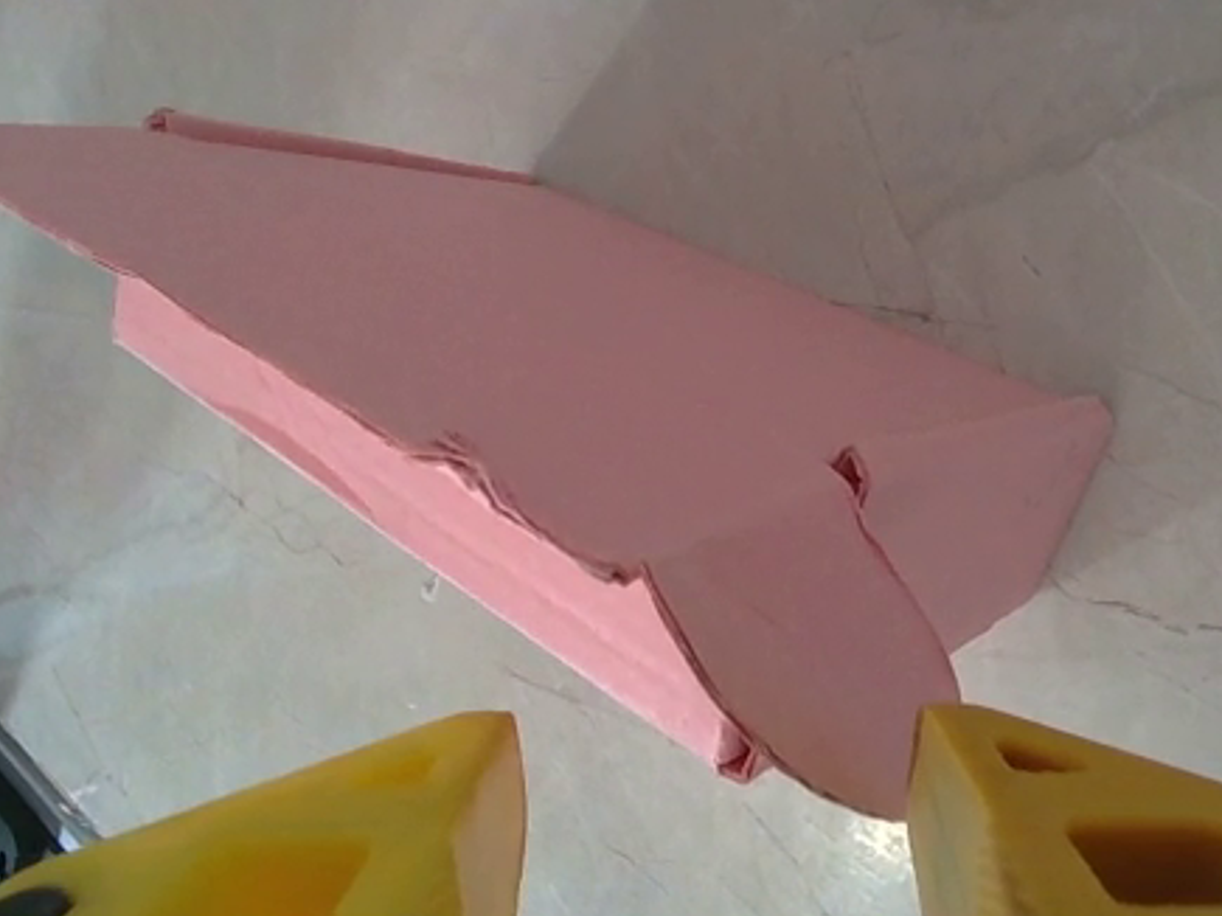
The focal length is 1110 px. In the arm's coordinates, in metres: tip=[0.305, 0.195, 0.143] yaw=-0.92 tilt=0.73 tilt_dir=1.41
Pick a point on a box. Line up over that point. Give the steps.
Box: pixel (512, 338)
Where the gripper would land: (731, 760)
Gap right in the image: about -0.045 m
Gap up in the image: about 0.040 m
Image right, in the arm's axes = (cos(yaw), sin(yaw)) = (cos(-0.92), sin(-0.92)) = (0.606, -0.796)
Image up, in the arm's axes = (-sin(yaw), cos(yaw)) = (0.796, 0.606)
Move = gap right * image right + gap up * image up = -0.045 * (0.606, -0.796) + 0.040 * (0.796, 0.606) = (0.005, 0.060) m
New position = tip + move = (0.305, 0.195) + (0.005, 0.060) = (0.310, 0.255) m
Length of the move = sqrt(0.005^2 + 0.060^2) = 0.060 m
Lined up already (within 0.02 m)? 0.060 >= 0.02, so no
